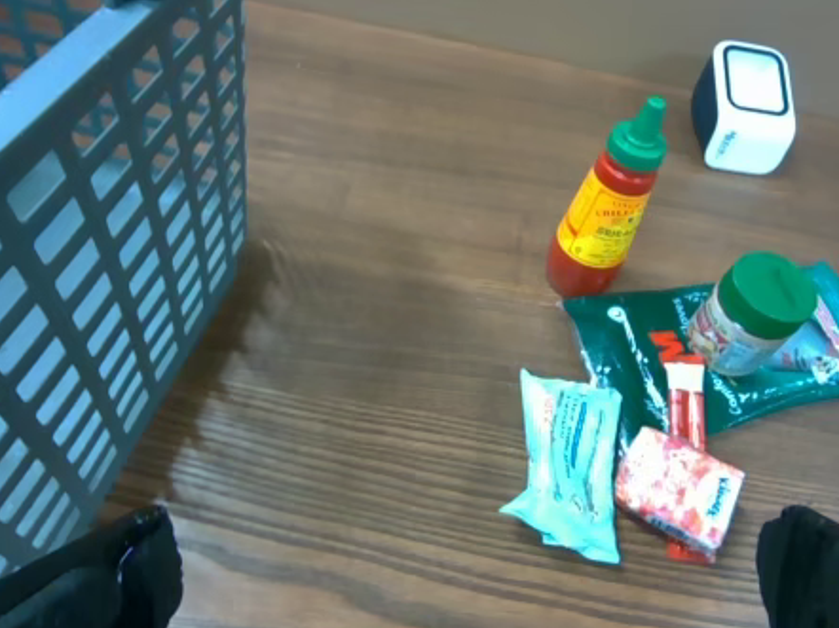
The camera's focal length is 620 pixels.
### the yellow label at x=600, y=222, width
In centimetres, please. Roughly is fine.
About 5 cm across.

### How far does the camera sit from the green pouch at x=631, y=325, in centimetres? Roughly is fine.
I'd estimate 50 cm.

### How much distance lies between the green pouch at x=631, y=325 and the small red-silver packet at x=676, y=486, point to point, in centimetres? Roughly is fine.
approx 15 cm

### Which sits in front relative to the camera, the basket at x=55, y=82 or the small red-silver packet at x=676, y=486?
The closer one is the basket.

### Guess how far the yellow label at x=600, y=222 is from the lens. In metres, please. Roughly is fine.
Estimated at 0.46 m.

